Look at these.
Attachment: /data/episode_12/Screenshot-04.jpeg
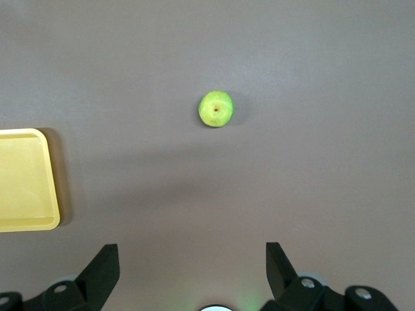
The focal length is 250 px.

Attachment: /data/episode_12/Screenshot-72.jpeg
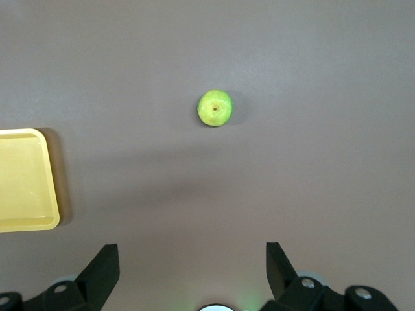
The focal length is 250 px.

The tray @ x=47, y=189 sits 66cm from the camera.
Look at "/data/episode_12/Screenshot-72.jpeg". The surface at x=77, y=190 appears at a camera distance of 66cm.
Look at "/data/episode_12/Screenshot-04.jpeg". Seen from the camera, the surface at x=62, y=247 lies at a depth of 69cm.
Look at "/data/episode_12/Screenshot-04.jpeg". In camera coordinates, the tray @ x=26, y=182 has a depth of 65cm.
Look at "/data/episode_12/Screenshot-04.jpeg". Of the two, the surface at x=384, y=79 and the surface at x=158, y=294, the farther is the surface at x=158, y=294.
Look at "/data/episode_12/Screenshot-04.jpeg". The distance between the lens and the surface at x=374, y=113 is 59cm.
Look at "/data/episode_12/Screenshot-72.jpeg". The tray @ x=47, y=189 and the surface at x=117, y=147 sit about 23cm from each other.
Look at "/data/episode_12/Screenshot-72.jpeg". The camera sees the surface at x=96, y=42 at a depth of 58cm.
